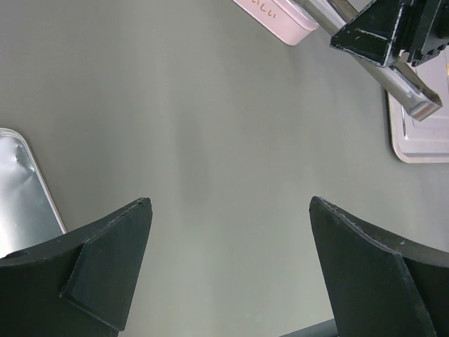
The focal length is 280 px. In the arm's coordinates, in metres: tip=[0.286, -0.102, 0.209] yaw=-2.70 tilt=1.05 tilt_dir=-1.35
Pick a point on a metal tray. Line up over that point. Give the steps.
Metal tray: at (30, 219)
Spot straight below the gripper: (175, 205)
Offset right in the image: about -0.145 m
Offset up in the image: about -0.014 m
Image right, in the arm's axes = (cos(yaw), sin(yaw)) = (cos(-2.70), sin(-2.70)) = (-0.904, -0.427)
Image up, in the arm's axes = (-sin(yaw), cos(yaw)) = (0.427, -0.904)
Move = offset right * image right + offset up * image up = -0.145 * (-0.904, -0.427) + (-0.014) * (0.427, -0.904) = (0.125, 0.075) m
New position = tip + move = (0.286, -0.102) + (0.125, 0.075) = (0.411, -0.027) m
Distance to move = sqrt(0.125^2 + 0.075^2) = 0.146 m
Lined up before moving (within 0.02 m)? 0.146 >= 0.02, so no
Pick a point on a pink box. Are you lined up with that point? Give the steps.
Pink box: at (283, 17)
Spot straight below the gripper: (175, 205)
Offset right in the image: about 0.129 m
Offset up in the image: about 0.249 m
Image right, in the arm's axes = (cos(yaw), sin(yaw)) = (cos(-2.70), sin(-2.70)) = (-0.904, -0.427)
Image up, in the arm's axes = (-sin(yaw), cos(yaw)) = (0.427, -0.904)
Move = offset right * image right + offset up * image up = 0.129 * (-0.904, -0.427) + 0.249 * (0.427, -0.904) = (-0.010, -0.280) m
New position = tip + move = (0.286, -0.102) + (-0.010, -0.280) = (0.276, -0.382) m
Distance to move = sqrt((-0.010)^2 + (-0.280)^2) = 0.280 m
Lined up (within 0.02 m)? 0.280 >= 0.02, so no
